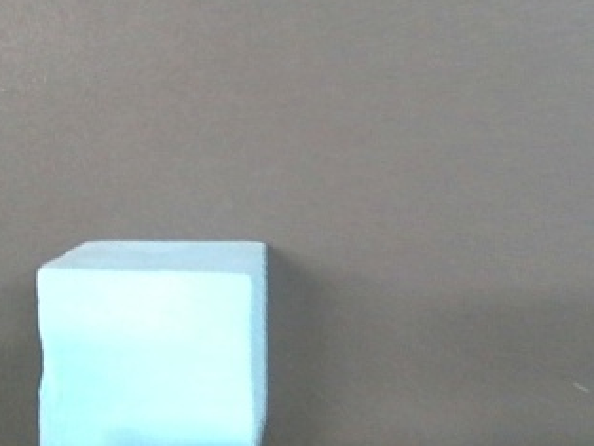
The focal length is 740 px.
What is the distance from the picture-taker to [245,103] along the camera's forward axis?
0.807ft

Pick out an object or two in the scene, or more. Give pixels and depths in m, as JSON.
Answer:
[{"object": "blue block", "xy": [154, 361], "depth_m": 0.190}]

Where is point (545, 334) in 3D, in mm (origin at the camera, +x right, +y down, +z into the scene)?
(83, 38, 259)

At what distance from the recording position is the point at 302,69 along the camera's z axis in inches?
9.68

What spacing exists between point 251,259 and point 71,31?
100 mm

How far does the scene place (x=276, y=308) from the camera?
0.25m

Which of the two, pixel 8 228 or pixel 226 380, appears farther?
pixel 8 228

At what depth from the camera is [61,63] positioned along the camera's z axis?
0.24 metres

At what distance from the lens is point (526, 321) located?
258 mm

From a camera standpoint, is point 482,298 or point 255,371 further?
point 482,298

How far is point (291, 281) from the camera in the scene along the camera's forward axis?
0.25m

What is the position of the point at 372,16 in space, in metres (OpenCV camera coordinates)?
(0.024, -0.068, 0.245)

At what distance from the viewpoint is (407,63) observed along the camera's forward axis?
24.7 centimetres

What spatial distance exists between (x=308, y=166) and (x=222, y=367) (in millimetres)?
84

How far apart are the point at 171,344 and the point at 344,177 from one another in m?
0.09

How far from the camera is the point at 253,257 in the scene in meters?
0.23

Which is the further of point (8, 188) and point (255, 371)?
point (8, 188)

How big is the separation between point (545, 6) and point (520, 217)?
2.70 inches
